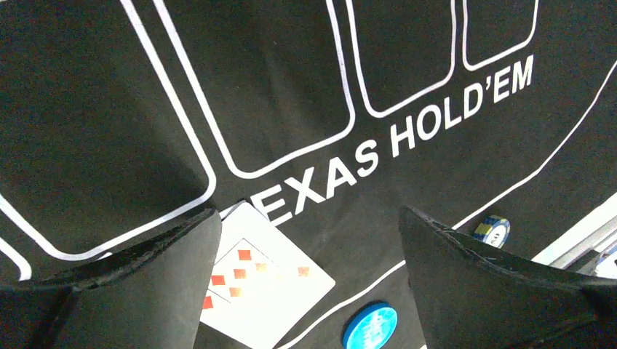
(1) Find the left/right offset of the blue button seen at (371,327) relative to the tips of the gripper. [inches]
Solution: The left/right gap between the gripper fingers and the blue button seen at (371,327) measures 2.0 inches to the right.
